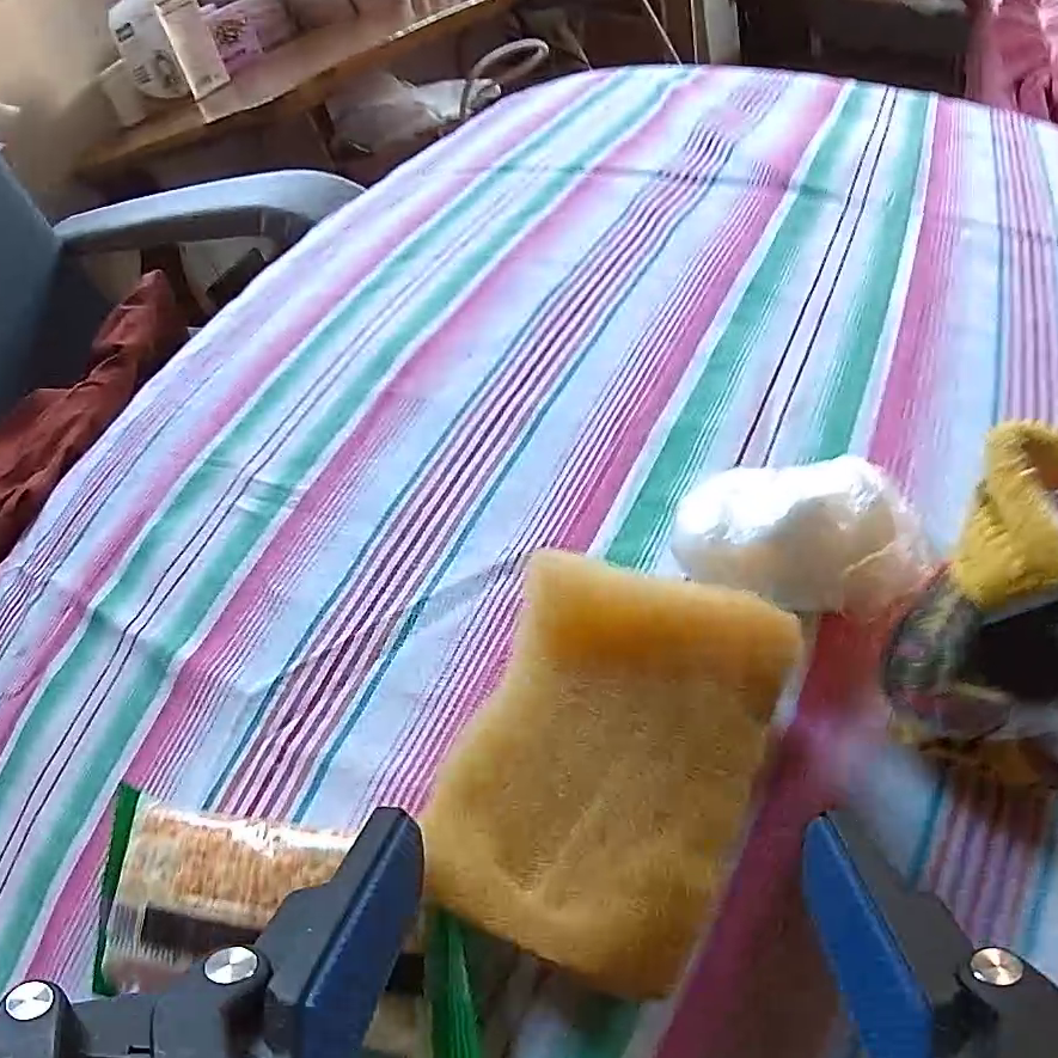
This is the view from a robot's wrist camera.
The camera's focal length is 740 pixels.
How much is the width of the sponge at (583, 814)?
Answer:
It's about 52 mm across.
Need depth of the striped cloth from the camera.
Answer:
The striped cloth sits about 288 mm away.
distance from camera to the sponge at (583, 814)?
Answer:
Close to 127 mm.
